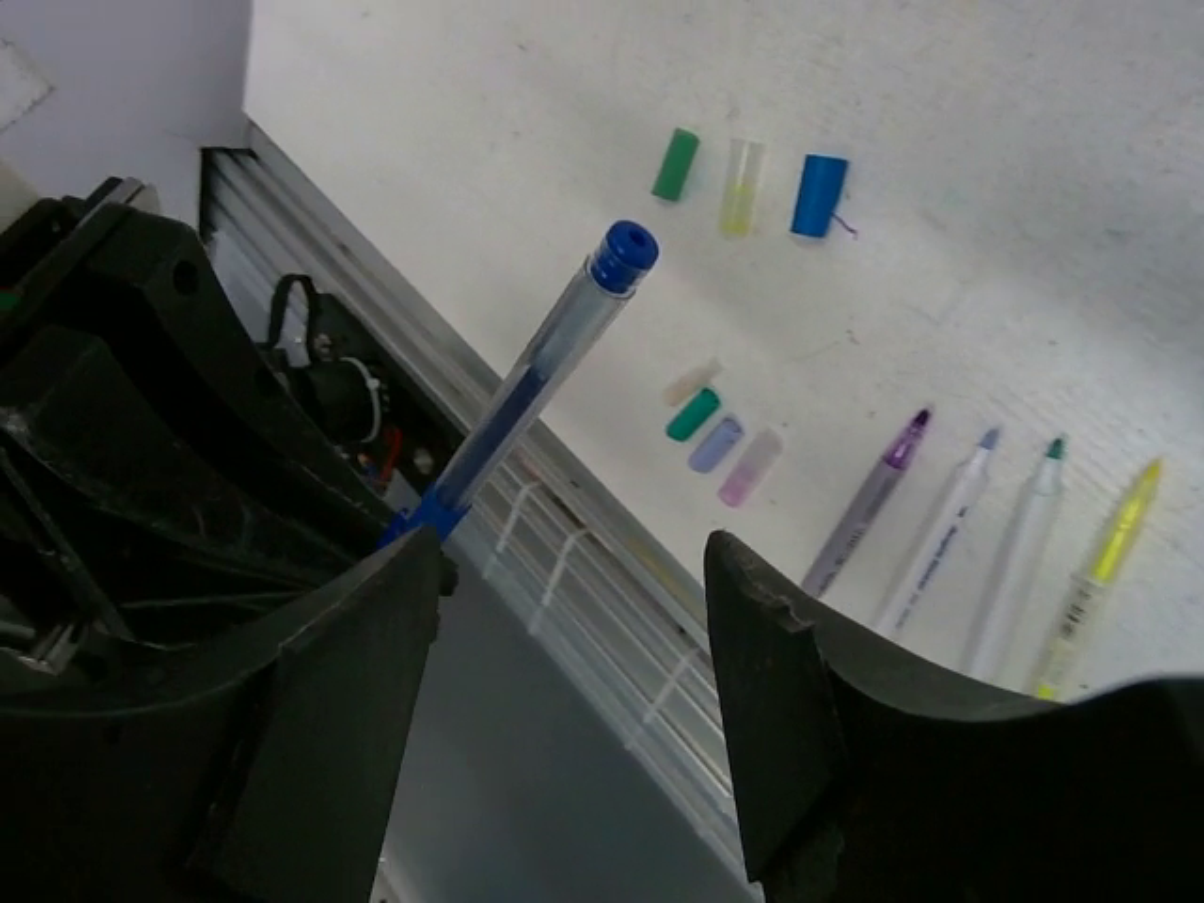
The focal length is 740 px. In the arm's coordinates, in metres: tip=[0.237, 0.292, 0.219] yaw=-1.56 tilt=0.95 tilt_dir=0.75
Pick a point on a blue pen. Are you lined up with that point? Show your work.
Blue pen: pixel (612, 271)
Where the gripper would land, going straight down: (937, 417)
Offset right in the picture ≈ 0.026 m, ignoring height (the point only appears left of the landing spot because of the viewpoint)
Offset up in the picture ≈ 0.053 m
Picture right, in the arm's axes = (cos(yaw), sin(yaw)) = (cos(-1.56), sin(-1.56)) = (0.011, -1.000)
Picture up, in the arm's axes = (-sin(yaw), cos(yaw)) = (1.000, 0.011)
Move = offset right * picture right + offset up * picture up = 0.026 * (0.011, -1.000) + 0.053 * (1.000, 0.011) = (0.053, -0.025) m
Target = tip + move = (0.237, 0.292) + (0.053, -0.025) = (0.290, 0.267) m
Length of the move = sqrt(0.053^2 + (-0.025)^2) = 0.059 m
Lined up (within 0.02 m)? 0.059 >= 0.02, so no
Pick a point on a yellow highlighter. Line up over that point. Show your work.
Yellow highlighter: pixel (1093, 584)
Where the gripper would land, going straight down: (937, 417)
Offset right in the picture ≈ 0.062 m
Offset up in the picture ≈ -0.052 m
Picture right, in the arm's axes = (cos(yaw), sin(yaw)) = (cos(-1.56), sin(-1.56)) = (0.011, -1.000)
Picture up, in the arm's axes = (-sin(yaw), cos(yaw)) = (1.000, 0.011)
Move = offset right * picture right + offset up * picture up = 0.062 * (0.011, -1.000) + (-0.052) * (1.000, 0.011) = (-0.051, -0.063) m
Target = tip + move = (0.237, 0.292) + (-0.051, -0.063) = (0.186, 0.229) m
Length of the move = sqrt((-0.051)^2 + (-0.063)^2) = 0.081 m
Lined up to begin with (within 0.02 m)? 0.081 >= 0.02, so no
